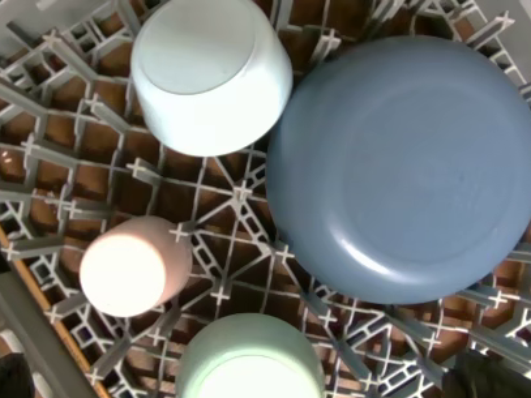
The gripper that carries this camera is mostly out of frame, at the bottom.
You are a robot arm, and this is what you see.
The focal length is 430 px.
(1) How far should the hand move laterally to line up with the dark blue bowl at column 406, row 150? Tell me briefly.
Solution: Estimate: 0.111 metres right.
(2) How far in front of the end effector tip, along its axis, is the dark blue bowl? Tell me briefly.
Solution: 0.200 metres ahead.
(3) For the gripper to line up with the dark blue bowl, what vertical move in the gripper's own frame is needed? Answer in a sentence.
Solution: Shift 0.006 metres up to line up.
